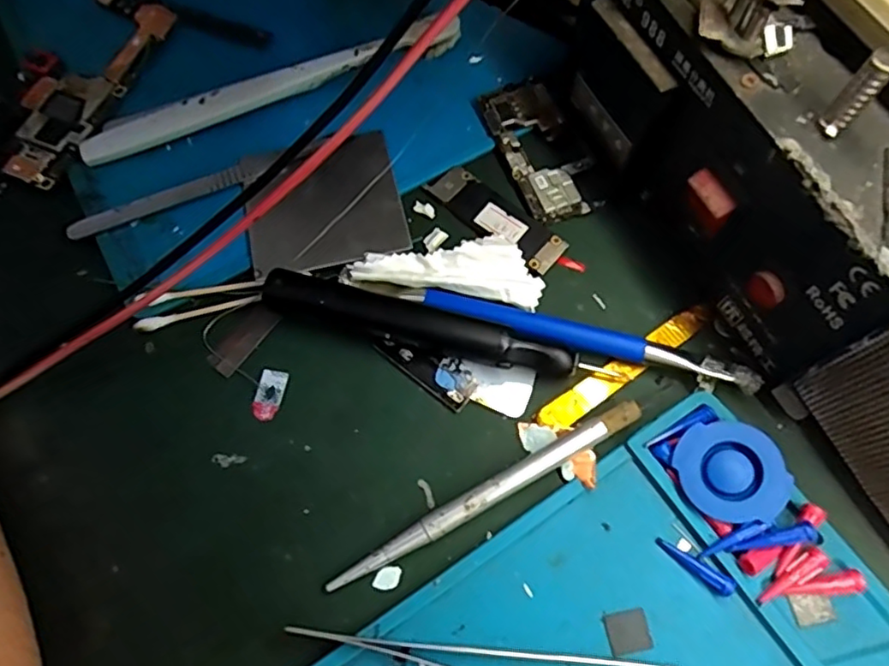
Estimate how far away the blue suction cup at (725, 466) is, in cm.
21.9
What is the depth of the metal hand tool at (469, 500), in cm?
22.2
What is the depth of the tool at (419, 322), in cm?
24.1
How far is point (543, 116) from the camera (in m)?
0.277
